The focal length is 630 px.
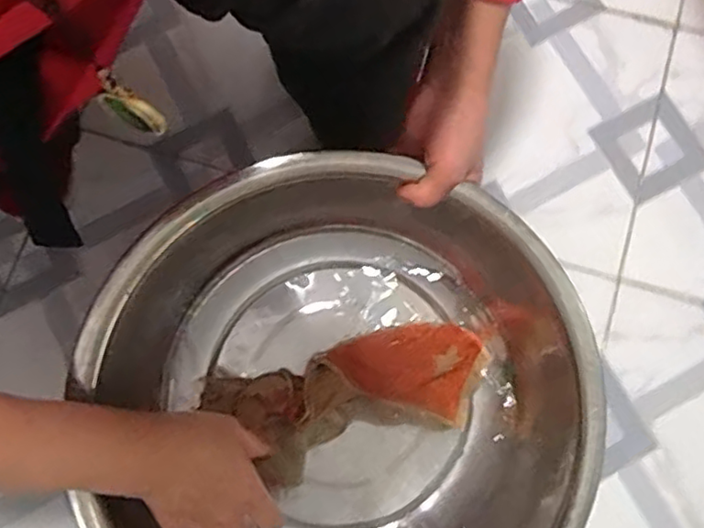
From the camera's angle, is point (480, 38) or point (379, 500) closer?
point (480, 38)

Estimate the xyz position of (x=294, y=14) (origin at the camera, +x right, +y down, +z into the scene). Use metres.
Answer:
(-0.028, -0.122, 0.310)

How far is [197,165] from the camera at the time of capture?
2.249 feet

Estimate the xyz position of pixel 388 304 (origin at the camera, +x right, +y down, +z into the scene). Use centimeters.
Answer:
(3.5, 3.9, 59.3)

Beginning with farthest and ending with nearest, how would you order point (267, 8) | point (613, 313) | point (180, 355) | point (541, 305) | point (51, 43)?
point (613, 313), point (180, 355), point (541, 305), point (51, 43), point (267, 8)

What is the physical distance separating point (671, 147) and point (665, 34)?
133 mm

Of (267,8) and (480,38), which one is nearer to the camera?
(267,8)

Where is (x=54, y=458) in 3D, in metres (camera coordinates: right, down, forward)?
(-0.173, 0.114, 0.380)

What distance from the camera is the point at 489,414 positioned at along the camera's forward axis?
0.571 metres

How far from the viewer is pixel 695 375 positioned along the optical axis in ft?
1.942

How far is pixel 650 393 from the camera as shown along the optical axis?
592 millimetres

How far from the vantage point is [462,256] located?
52.6 centimetres

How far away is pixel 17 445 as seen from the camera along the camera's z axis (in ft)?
1.200

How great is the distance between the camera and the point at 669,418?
0.583m

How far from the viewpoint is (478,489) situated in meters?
0.548

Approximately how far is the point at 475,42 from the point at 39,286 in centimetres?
50.0

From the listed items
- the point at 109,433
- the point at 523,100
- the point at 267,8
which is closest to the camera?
the point at 267,8

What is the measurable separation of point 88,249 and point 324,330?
0.889 feet

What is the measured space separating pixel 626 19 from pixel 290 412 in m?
0.553

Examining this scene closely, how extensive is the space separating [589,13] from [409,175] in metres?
0.362

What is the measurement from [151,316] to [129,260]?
7.4 centimetres

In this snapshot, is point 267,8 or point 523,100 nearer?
point 267,8

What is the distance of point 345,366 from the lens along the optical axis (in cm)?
56.2
